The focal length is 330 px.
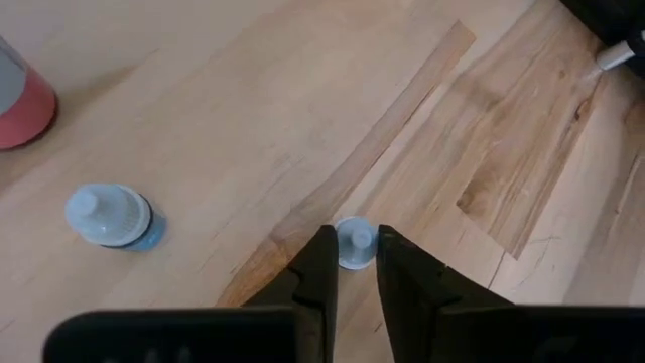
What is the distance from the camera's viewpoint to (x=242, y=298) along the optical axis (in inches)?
4.94

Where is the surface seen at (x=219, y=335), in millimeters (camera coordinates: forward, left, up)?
(36, 12, -17)

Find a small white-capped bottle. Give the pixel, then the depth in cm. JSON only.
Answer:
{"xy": [354, 243], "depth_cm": 10.6}

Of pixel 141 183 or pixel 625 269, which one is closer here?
pixel 141 183

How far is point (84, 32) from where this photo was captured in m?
0.133

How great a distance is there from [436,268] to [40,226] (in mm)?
132

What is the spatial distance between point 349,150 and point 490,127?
0.281 feet

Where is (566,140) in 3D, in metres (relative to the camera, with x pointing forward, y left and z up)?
(0.194, -0.143, 0.025)

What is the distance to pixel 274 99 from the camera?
0.488 ft

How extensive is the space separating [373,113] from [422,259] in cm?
9.8

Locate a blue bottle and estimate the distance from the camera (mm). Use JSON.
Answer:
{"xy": [110, 216], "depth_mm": 84}

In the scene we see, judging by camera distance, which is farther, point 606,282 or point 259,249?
point 606,282

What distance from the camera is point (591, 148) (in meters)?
0.198

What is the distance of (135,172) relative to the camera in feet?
0.412

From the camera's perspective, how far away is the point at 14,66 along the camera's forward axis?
100mm

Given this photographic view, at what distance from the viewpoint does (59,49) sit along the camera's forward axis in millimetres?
129

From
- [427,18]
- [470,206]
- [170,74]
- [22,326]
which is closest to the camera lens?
[22,326]

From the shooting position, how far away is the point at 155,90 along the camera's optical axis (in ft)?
0.443

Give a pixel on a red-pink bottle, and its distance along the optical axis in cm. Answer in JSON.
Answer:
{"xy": [22, 103], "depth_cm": 10.4}

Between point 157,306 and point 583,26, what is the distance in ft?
0.992
